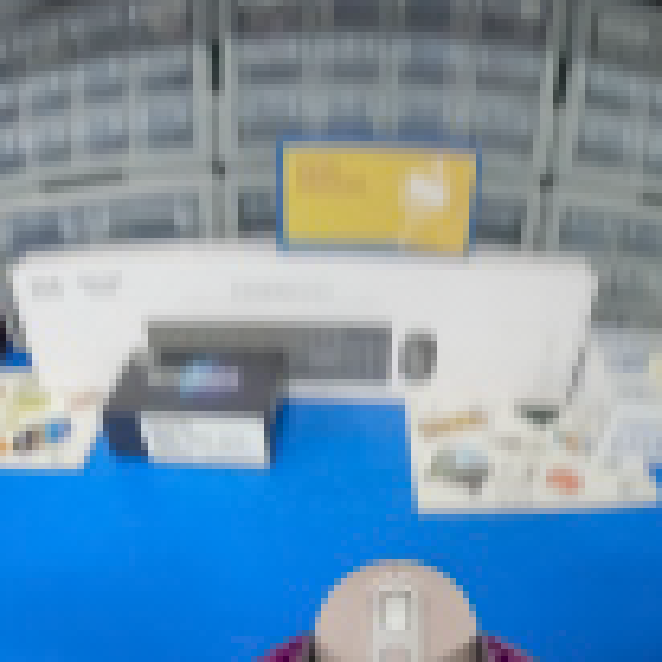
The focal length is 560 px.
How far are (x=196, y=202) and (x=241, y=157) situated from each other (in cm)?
6.1

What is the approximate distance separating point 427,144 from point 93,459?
38.1 centimetres

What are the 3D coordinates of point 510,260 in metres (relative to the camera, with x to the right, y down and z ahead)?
(0.153, -0.065, 0.468)

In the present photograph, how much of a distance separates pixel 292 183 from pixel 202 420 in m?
0.197

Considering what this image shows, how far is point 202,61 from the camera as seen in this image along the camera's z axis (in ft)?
1.456

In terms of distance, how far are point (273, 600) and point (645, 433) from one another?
0.336 metres

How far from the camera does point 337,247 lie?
0.453m

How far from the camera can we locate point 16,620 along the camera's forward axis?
315 millimetres

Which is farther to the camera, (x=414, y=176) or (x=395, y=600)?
(x=414, y=176)

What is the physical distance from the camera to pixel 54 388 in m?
0.546

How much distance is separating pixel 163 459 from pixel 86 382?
149 mm

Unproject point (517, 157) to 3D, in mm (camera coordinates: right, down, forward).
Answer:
(159, -159, 464)

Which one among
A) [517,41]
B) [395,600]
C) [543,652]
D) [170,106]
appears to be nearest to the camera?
[395,600]

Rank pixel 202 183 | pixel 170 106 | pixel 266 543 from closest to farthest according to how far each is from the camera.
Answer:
1. pixel 266 543
2. pixel 170 106
3. pixel 202 183

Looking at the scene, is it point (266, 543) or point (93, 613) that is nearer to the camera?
point (93, 613)

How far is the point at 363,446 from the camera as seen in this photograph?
0.470 meters

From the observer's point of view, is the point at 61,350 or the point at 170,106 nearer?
the point at 170,106

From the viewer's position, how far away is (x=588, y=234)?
492 millimetres

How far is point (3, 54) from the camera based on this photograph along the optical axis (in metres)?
0.433

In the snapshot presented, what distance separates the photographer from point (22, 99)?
0.462m

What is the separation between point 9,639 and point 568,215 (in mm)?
579

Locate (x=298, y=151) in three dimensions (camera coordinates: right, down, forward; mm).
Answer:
(-26, -138, 414)

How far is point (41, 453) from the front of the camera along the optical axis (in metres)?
0.468
